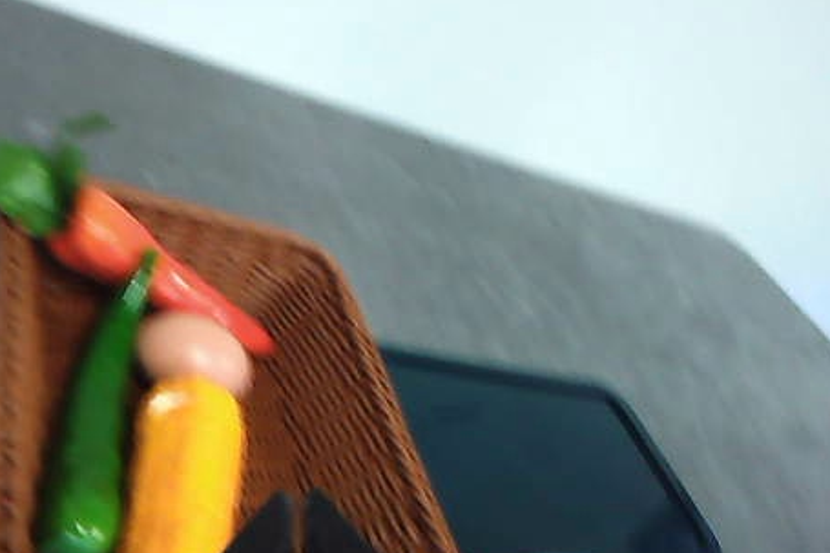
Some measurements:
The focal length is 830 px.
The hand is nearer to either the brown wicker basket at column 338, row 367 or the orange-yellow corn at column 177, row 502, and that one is the orange-yellow corn.
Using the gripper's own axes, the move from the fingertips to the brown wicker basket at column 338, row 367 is 21 millimeters to the right, 114 millimeters down and 308 millimeters forward.
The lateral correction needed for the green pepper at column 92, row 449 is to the left.
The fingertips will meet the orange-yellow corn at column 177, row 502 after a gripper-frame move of 48 millimeters to the left, 112 millimeters down and 174 millimeters forward.
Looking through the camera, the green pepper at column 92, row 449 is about 341 millimeters away.
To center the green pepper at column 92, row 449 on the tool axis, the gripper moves 86 millimeters to the left and 100 millimeters down.
